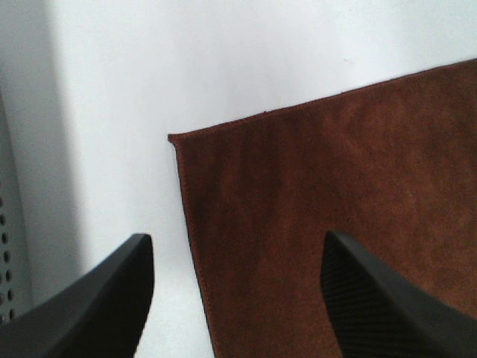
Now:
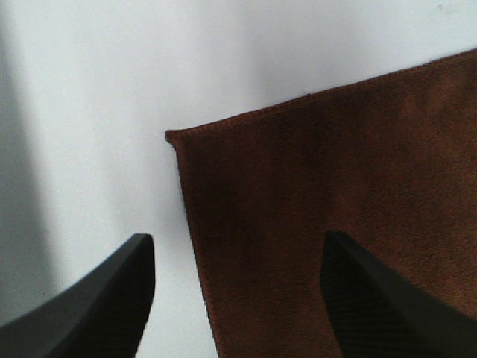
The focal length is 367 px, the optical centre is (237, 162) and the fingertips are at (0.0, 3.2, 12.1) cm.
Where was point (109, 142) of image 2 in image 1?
[125, 143]
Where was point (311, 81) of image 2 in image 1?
[266, 101]
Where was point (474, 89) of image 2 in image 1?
[368, 110]
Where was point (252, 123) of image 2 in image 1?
[228, 130]
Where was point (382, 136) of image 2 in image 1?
[312, 139]
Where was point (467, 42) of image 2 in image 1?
[363, 82]
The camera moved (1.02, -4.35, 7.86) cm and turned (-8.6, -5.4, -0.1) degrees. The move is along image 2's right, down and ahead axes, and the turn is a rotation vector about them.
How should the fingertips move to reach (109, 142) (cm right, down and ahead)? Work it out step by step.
In image 1: (125, 143)
Lens distortion: small
Corrected for the turn = (125, 143) rotated by (8.6, 5.4, 0.1) degrees = (160, 88)
Parallax in y = 88 - 142 = -54 px
Pixels from centre = 88 - 162 = -74 px
Depth = (focal length * move down - pixels from centre * move ahead) / parallax = (367 * (-4.35) - (-74) * 7.86) / (-54) = (-1596.45 - (-581.64)) / (-54) = -1014.81 / (-54) = 18.8 cm
Right of the camera = (x - centre x) * depth / focal length = (109 - 237) * 18.8 / 367 = -6.6 cm
Down from the camera = (y - centre y) * depth / focal length = (142 - 162) * 18.8 / 367 = -1.0 cm
Offset = (right, down, depth) - fingertips = (-6.6, -1.0, 18.8) - (0.0, 3.2, 12.1) = (-6.6, -4.2, 6.7) cm
Between the fingers? no
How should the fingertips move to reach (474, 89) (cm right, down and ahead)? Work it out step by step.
In image 1: (368, 110)
Lens distortion: small
Corrected for the turn = (368, 110) rotated by (8.6, 5.4, 0.1) degrees = (414, 49)
Parallax in x = 414 - 474 = -60 px
Pixels from centre = 414 - 237 = 177 px
Depth = (focal length * move right - pixels from centre * move ahead) / parallax = (367 * 1.02 - 177 * 7.86) / (-60) = (374.34 - 1391.22) / (-60) = -1016.88 / (-60) = 16.9 cm
Right of the camera = (x - centre x) * depth / focal length = (474 - 237) * 16.9 / 367 = 10.9 cm
Down from the camera = (y - centre y) * depth / focal length = (89 - 162) * 16.9 / 367 = -3.4 cm
Offset = (right, down, depth) - fingertips = (10.9, -3.4, 16.9) - (0.0, 3.2, 12.1) = (10.9, -6.6, 4.8) cm
Between the fingers? no
